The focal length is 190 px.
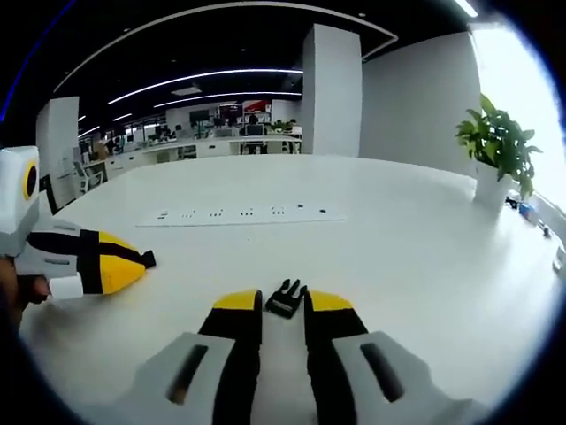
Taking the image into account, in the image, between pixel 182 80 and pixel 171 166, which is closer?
pixel 171 166

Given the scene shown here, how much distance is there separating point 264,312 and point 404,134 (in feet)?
9.34

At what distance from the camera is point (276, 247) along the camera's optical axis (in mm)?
180

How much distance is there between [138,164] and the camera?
6.442ft

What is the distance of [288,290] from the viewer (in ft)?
0.41

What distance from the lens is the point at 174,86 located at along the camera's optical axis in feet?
11.38

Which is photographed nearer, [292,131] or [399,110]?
[399,110]

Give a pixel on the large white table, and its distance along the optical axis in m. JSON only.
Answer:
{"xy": [424, 240], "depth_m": 0.181}

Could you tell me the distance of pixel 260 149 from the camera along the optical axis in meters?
4.16

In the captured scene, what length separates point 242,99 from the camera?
14.699 feet

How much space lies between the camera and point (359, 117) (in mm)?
2210

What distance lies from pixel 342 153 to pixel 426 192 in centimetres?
220.5

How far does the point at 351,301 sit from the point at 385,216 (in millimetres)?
171

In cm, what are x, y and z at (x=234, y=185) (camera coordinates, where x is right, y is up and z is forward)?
(-9.5, 5.0, 36.2)

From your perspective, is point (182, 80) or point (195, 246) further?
point (182, 80)

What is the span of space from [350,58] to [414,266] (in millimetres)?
2931

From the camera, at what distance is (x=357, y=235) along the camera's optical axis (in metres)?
0.20

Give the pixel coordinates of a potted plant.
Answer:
[497, 150]

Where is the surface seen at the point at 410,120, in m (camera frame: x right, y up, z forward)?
(1.759, 1.224, 1.859)
